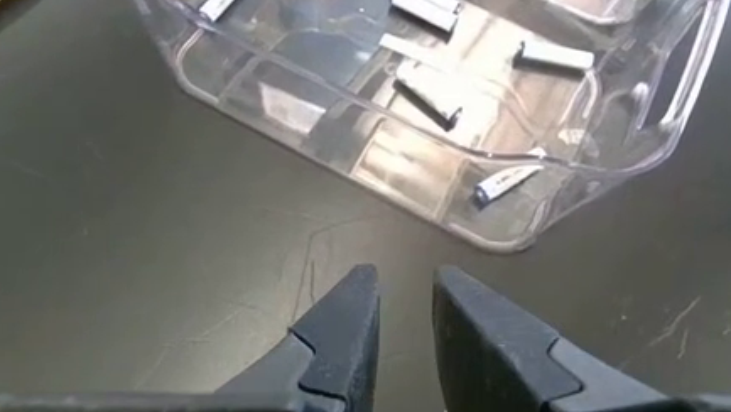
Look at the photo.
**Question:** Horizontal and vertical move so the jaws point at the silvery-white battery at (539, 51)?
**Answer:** 3.8 in to the right / 1.1 in up

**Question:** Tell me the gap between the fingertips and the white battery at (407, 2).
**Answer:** 10.2 in

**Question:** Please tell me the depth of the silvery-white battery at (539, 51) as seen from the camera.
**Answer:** 12.6 in

